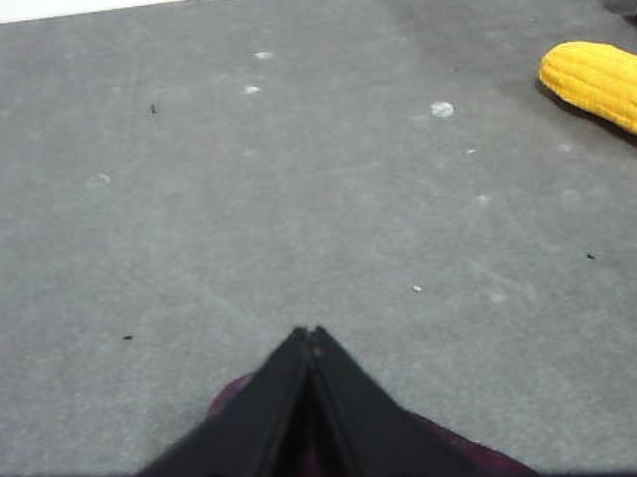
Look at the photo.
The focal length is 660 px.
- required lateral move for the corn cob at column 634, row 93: Right
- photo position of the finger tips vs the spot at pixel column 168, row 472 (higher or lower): Higher
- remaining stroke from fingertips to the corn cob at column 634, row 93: 27.7 cm
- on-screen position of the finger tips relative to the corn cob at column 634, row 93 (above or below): Below
